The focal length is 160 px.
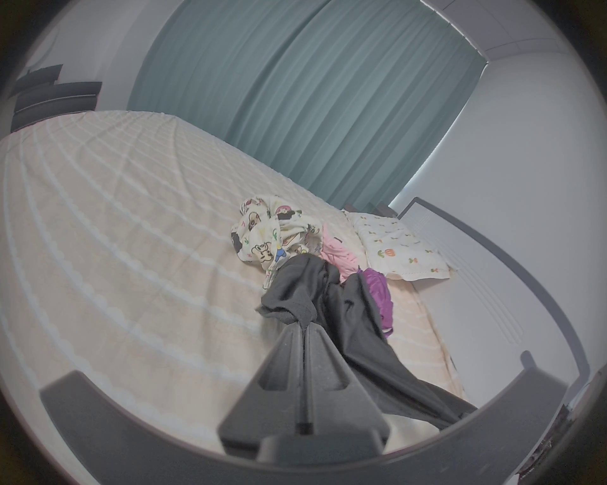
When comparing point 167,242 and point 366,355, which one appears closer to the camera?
point 366,355

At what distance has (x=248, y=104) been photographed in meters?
1.130

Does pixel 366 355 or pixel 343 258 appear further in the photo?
pixel 343 258

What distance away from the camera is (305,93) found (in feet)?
3.498

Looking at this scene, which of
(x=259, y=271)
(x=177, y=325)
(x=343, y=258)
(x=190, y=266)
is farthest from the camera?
(x=343, y=258)

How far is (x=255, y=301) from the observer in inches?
10.34

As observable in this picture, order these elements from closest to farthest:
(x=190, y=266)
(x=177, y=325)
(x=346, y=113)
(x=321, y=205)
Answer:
(x=177, y=325) < (x=190, y=266) < (x=321, y=205) < (x=346, y=113)

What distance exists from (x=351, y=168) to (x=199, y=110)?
156.8 cm

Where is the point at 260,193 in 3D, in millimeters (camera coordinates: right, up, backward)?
(-169, 195, -620)

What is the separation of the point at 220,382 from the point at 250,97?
1729 millimetres

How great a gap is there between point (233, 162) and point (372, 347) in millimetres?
889

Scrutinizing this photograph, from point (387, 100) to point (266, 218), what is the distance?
1.540 metres

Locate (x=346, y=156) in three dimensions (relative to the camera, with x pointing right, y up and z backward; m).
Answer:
(0.380, 0.758, -1.323)

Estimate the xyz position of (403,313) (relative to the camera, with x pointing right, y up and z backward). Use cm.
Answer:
(37.8, -26.6, -53.1)

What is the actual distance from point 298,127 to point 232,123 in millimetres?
585

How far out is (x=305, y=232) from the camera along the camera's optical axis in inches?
13.74

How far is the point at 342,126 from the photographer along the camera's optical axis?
1.181 m

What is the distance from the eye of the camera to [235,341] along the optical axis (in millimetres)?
194

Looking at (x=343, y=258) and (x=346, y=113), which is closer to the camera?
(x=343, y=258)

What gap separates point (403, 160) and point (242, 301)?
66.27 inches

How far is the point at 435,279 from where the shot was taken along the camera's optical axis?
0.664 meters

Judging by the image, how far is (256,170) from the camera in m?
0.840

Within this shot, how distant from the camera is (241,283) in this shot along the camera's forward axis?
10.75 inches
